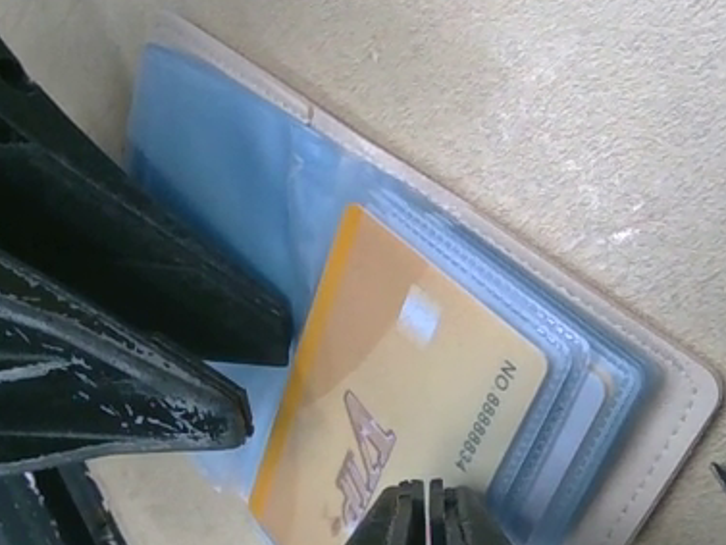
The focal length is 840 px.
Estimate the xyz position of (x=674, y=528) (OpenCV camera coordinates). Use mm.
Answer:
(54, 44, 138)

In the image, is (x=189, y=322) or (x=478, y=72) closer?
(x=478, y=72)

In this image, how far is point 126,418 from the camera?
0.17m

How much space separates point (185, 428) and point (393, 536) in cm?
7.4

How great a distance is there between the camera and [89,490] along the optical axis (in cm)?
29.2

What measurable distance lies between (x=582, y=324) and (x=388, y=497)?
4.5 cm

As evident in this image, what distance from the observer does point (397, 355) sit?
15.9cm

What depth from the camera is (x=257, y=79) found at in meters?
0.19

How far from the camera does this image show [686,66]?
127 millimetres

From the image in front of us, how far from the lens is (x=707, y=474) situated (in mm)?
132

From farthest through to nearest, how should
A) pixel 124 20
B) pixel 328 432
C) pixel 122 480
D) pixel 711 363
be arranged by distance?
pixel 122 480, pixel 124 20, pixel 328 432, pixel 711 363

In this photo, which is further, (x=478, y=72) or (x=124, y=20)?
(x=124, y=20)

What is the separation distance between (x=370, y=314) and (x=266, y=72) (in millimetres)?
66

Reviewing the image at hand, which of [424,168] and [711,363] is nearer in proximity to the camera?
[711,363]

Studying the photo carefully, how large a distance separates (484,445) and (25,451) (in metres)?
0.10

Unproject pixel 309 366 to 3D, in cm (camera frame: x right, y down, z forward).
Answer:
(-1.1, 2.0, 17.8)

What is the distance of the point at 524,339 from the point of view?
0.14m

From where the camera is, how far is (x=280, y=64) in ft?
0.63

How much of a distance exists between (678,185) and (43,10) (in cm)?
20.4

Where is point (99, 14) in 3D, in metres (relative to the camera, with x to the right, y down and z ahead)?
(-0.071, -0.070, 0.240)

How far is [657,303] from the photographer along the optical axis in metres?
0.14

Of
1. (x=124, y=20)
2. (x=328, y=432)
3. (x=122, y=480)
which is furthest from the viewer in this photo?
(x=122, y=480)

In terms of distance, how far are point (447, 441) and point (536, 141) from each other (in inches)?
2.24
